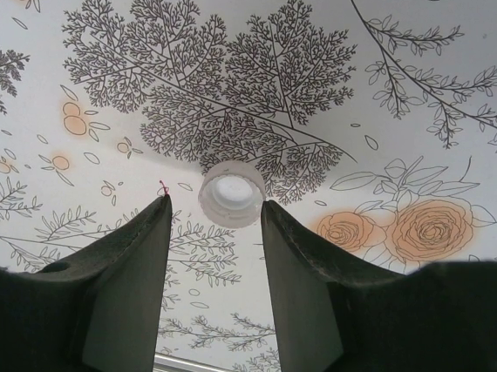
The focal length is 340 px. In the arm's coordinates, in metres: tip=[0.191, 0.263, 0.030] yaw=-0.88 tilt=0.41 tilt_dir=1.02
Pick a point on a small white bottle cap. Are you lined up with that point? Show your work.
Small white bottle cap: pixel (232, 195)
Going straight down, the gripper lands at: (216, 203)
Gap right in the image ≈ 0.007 m
Gap up in the image ≈ 0.002 m
Image right, in the arm's axes = (cos(yaw), sin(yaw)) = (cos(-0.88), sin(-0.88)) = (0.637, -0.771)
Image up, in the arm's axes = (-sin(yaw), cos(yaw)) = (0.771, 0.637)
Move = gap right · image right + gap up · image up = 0.007 · (0.637, -0.771) + 0.002 · (0.771, 0.637) = (0.006, -0.004) m
New position = tip + move = (0.191, 0.263) + (0.006, -0.004) = (0.197, 0.259) m
Length of the move = √(0.006² + (-0.004)²) = 0.007 m
Lined up (within 0.02 m)? 0.007 < 0.02, so yes
